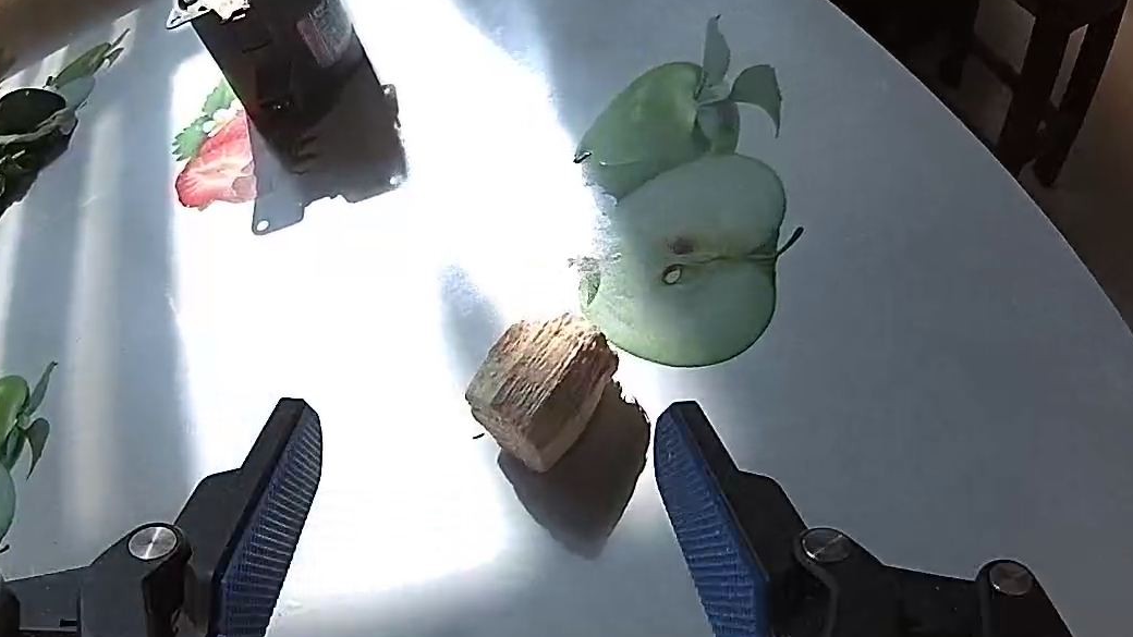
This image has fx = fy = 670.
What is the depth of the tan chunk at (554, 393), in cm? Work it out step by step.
Actual span ≈ 2.6 cm
Opposite edges: (490, 348), (591, 419)
Span in pixels = √((591 - 490)² + (419 - 348)²) = 123 px
Distance = focal length × actual span / span in pixels = 670 × 2.6 / 123 = 14.2 cm
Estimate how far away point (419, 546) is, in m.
0.142
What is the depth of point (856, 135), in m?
0.136
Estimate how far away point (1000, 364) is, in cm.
9.8
